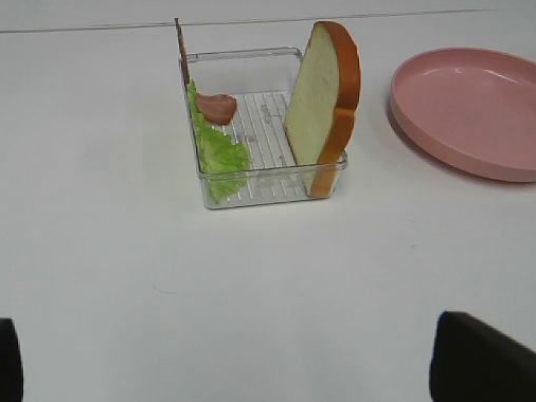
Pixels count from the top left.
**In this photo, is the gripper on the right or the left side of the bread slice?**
Left.

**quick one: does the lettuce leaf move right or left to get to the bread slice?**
Right.

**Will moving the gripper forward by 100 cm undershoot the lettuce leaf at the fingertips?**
No.

